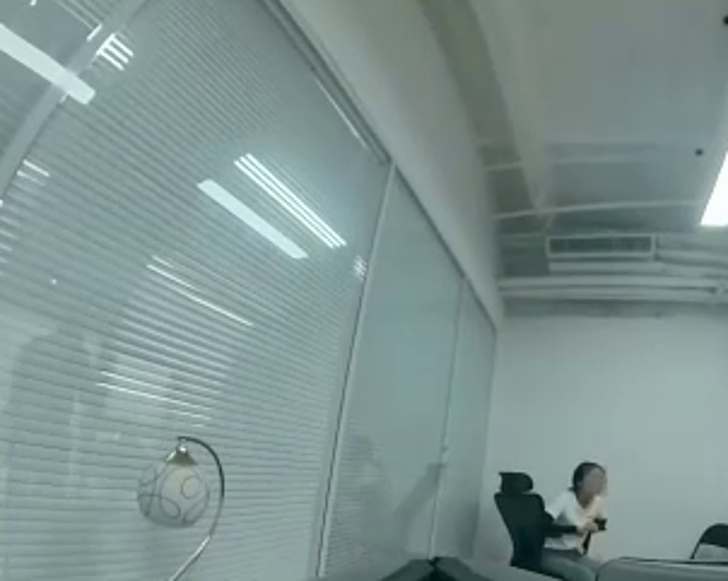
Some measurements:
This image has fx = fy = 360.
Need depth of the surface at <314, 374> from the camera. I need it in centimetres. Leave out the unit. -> 117.3
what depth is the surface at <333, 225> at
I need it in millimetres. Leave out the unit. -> 1326
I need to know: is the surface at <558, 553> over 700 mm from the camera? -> yes
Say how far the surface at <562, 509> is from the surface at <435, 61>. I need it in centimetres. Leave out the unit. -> 297.3
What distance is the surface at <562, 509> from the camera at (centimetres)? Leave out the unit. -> 172.9
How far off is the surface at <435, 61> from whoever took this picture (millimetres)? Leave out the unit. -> 2225
